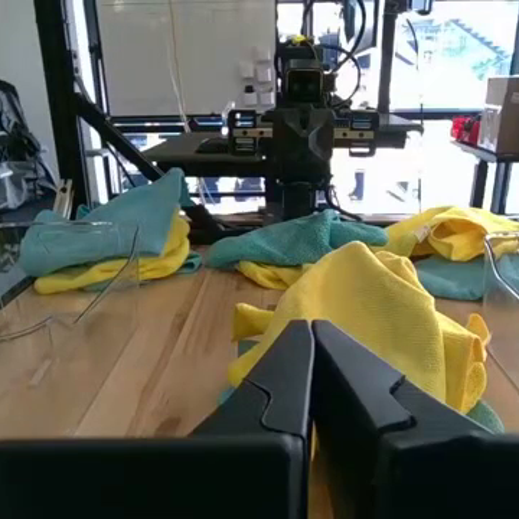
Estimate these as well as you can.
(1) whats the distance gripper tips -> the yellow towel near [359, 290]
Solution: 24.4 cm
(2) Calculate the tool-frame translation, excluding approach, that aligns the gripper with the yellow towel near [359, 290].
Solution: right 5.5 cm, then down 8.6 cm
